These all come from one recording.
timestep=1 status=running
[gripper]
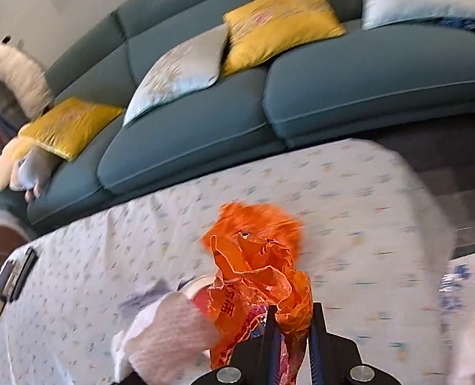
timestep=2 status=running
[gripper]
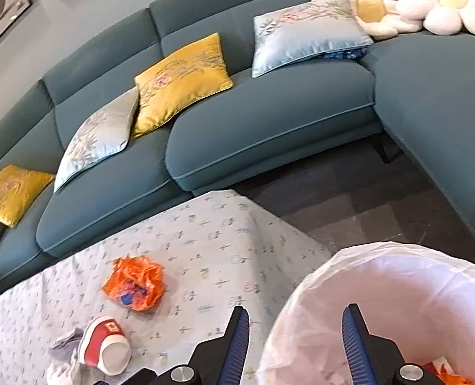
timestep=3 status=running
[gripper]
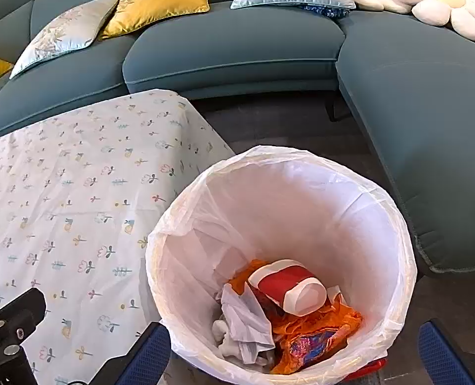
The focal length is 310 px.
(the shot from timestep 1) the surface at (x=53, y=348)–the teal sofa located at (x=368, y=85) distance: 0.951 m.
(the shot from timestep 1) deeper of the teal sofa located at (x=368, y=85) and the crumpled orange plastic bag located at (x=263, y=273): The teal sofa.
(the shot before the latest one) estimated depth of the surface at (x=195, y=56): 1.172 m.
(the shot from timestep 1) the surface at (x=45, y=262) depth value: 0.687 m.
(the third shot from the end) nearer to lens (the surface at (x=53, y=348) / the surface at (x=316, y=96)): The surface at (x=53, y=348).
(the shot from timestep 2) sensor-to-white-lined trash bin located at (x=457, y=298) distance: 0.259 m.
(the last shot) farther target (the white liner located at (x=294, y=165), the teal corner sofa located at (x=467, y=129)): The teal corner sofa.
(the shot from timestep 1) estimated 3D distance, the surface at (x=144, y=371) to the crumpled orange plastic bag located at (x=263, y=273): 0.094 m.
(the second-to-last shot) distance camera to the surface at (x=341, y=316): 0.335 m.
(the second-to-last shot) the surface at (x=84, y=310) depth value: 0.492 m.
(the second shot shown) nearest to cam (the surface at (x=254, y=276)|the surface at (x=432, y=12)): The surface at (x=254, y=276).
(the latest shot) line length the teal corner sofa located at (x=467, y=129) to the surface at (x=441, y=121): 0.057 m.
